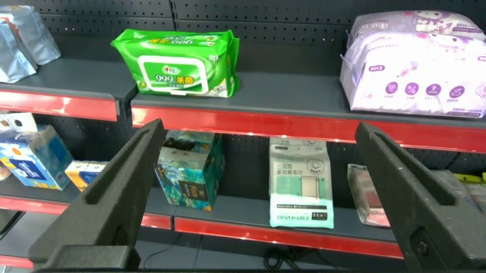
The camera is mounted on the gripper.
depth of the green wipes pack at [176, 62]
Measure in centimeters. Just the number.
39.8
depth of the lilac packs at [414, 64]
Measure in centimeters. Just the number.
36.3
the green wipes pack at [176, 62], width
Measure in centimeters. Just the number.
10.7
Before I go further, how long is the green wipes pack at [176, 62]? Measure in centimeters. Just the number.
18.6
